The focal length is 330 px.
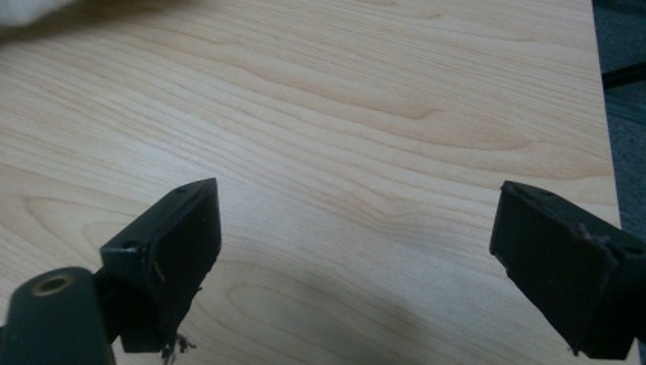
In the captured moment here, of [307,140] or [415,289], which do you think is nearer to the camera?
[415,289]

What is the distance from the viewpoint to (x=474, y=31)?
227mm

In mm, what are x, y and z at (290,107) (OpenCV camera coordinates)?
(-17, -40, 177)

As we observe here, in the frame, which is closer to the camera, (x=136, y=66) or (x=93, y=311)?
(x=93, y=311)

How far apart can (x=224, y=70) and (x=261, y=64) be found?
0.070ft

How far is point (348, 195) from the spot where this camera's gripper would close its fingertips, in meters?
0.037

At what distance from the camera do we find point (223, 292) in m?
0.123

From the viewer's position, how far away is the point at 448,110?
0.601 feet

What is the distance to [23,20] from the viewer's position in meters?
0.204

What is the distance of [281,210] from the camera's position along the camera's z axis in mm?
143

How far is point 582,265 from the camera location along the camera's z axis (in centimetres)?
6.5

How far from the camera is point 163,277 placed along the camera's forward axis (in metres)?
0.066

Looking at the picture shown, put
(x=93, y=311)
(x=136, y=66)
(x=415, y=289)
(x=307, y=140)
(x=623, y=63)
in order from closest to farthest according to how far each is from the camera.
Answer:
1. (x=93, y=311)
2. (x=415, y=289)
3. (x=307, y=140)
4. (x=136, y=66)
5. (x=623, y=63)

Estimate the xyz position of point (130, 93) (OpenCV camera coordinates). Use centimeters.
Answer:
(-10.3, -4.7, 17.6)

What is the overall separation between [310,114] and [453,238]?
9.3 centimetres

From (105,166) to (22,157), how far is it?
1.51 inches

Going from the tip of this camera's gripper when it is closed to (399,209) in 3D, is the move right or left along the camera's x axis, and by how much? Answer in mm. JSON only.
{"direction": "right", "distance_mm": 25}

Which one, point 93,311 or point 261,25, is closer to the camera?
point 93,311

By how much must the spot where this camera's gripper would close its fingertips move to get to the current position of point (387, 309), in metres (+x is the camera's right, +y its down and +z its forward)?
(0.016, 0.041, 0.011)

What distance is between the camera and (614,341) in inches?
2.50

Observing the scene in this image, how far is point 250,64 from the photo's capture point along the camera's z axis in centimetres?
19.4

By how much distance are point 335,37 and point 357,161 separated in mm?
100

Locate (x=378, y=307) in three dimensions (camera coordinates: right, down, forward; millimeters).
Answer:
(21, 47, 123)

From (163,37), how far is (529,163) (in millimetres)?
221

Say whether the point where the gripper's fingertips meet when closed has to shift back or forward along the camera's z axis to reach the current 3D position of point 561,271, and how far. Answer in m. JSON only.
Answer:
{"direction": "back", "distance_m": 0.042}

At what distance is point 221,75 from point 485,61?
16.3 cm

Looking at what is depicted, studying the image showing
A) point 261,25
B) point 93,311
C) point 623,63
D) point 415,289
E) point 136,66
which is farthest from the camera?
point 623,63
